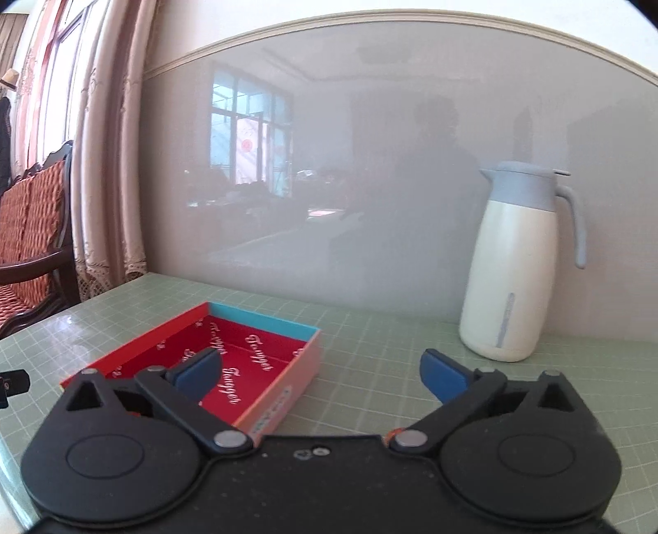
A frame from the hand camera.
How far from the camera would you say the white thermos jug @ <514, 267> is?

322 mm

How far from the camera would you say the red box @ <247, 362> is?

355 mm

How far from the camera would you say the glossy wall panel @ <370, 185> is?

485 mm

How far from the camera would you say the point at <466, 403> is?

67 mm

